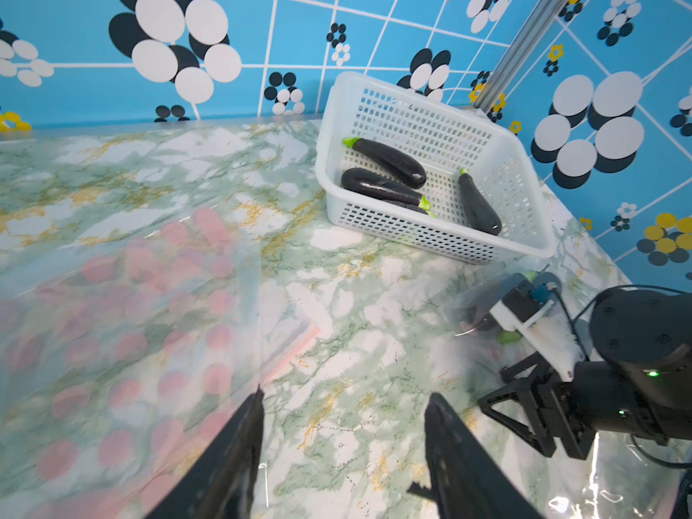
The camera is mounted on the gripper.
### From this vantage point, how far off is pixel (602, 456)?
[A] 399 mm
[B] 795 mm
[A]

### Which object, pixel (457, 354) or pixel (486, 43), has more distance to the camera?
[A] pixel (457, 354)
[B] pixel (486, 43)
[B]

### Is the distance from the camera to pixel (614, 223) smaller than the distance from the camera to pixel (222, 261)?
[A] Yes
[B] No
[B]

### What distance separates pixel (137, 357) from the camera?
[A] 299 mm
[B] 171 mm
[A]

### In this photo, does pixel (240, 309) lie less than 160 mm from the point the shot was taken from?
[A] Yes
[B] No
[B]

